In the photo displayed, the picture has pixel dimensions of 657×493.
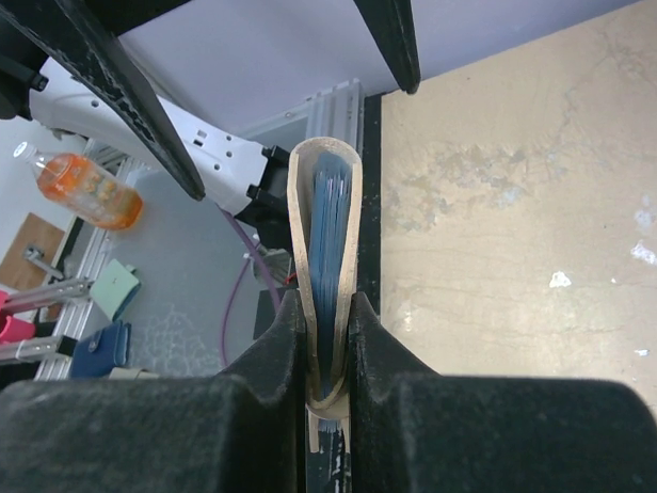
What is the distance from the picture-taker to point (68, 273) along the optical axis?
2.512m

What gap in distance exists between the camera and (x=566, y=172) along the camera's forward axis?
0.430m

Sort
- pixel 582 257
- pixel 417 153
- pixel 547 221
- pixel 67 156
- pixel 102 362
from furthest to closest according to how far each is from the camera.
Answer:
pixel 67 156 → pixel 102 362 → pixel 417 153 → pixel 547 221 → pixel 582 257

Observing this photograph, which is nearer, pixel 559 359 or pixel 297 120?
pixel 559 359

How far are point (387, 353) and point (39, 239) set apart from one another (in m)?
2.992

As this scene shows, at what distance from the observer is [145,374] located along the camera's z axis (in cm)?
56.3

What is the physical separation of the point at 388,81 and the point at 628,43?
304mm

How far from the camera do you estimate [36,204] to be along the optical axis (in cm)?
255.0

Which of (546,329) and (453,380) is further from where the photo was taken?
(546,329)

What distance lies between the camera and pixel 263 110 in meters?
0.731

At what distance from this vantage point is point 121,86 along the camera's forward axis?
13.3cm

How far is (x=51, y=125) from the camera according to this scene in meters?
0.354

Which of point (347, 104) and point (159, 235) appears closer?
point (347, 104)

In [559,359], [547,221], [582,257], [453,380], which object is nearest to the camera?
[453,380]

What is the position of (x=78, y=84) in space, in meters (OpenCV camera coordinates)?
(-0.203, -0.131, 0.341)

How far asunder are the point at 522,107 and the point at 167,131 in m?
0.470

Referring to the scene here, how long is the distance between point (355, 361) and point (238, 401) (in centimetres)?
5.4

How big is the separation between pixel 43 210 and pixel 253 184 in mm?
2748

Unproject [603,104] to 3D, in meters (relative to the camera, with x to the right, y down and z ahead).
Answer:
(0.297, -0.154, 0.447)

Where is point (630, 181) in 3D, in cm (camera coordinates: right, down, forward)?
(28.9, -6.2, 39.3)

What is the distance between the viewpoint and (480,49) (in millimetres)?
580

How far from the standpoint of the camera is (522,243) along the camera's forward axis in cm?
41.8

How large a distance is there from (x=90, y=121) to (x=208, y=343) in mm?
312
